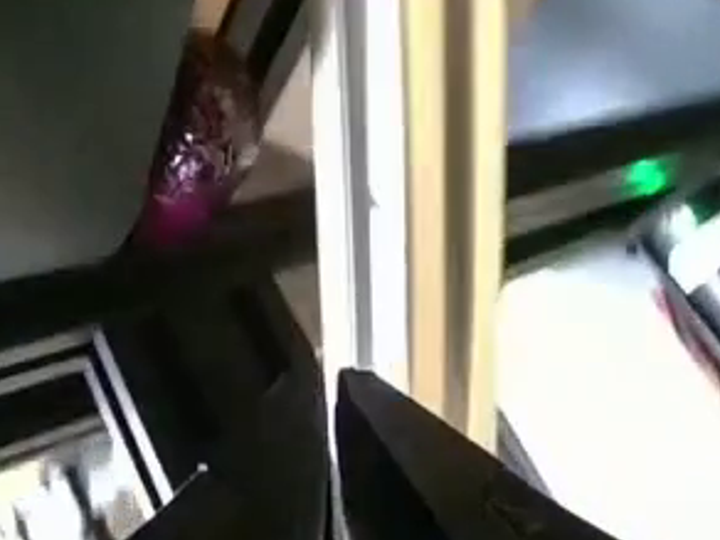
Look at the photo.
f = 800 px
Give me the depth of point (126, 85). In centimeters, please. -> 11.8
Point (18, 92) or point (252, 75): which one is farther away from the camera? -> point (252, 75)
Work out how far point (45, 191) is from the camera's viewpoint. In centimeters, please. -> 12.8
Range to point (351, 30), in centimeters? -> 10.0
